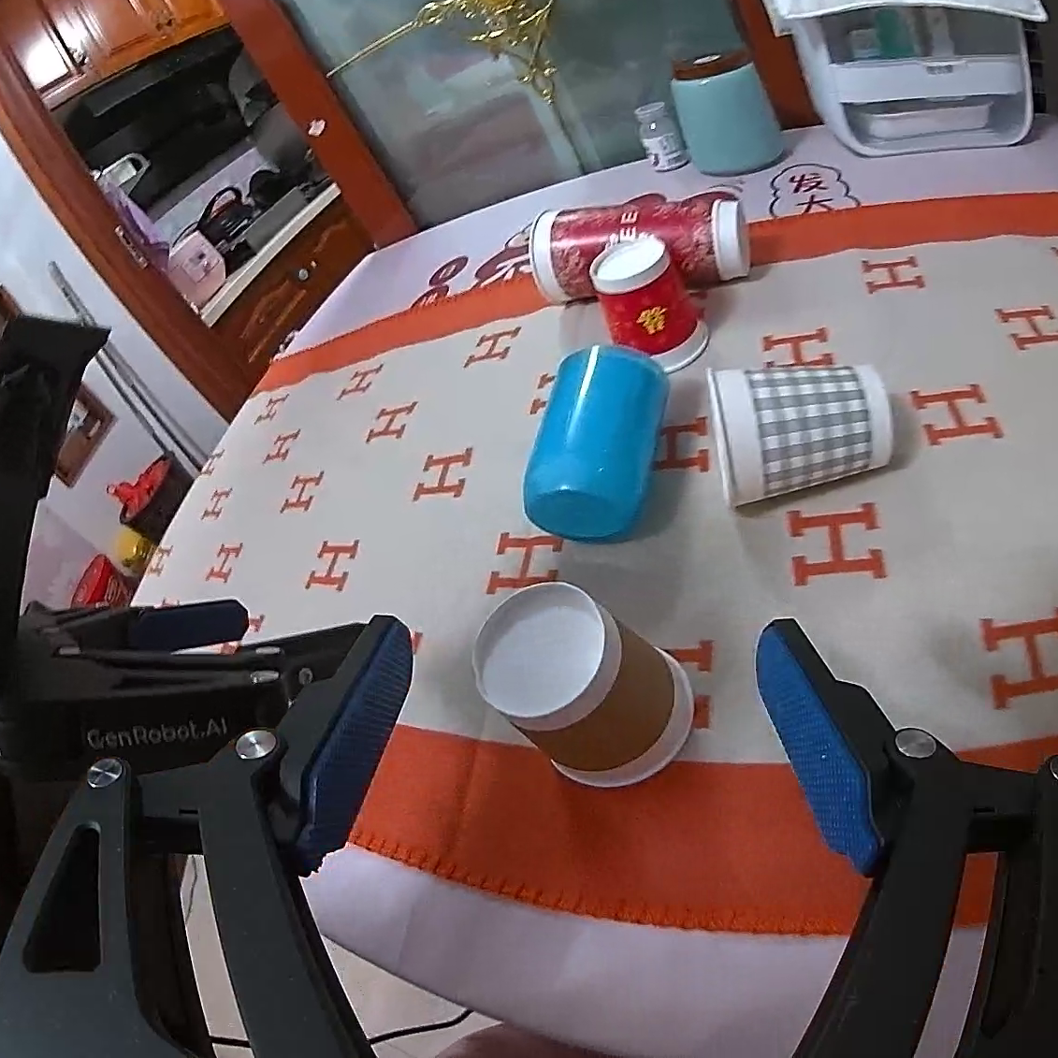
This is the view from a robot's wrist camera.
**Question:** Suppose a sound pulse were emitted from the camera. Which would it hit later, the grey checked cup at <807, 432> or the teal jar?
**Answer:** the teal jar

**Question:** To keep the teal jar in the shot while discarding one half, right or left, which half goes?
**Answer:** left

**Question:** Reading the photo row by row from the bottom, which of the blue cup at <597, 444> or the red canister would you reach first?
**Answer:** the blue cup

**Question:** Sorting by position in the frame with the lowest in the image listed first, which of the teal jar or the grey checked cup at <807, 432> comes first?
**Answer:** the grey checked cup

**Question:** If someone said the grey checked cup at <807, 432> is to the right of the red canister in this photo, would they be wrong?
**Answer:** no

**Question:** Does the teal jar fall short of being as far from the camera as the grey checked cup at <807, 432>?
**Answer:** no

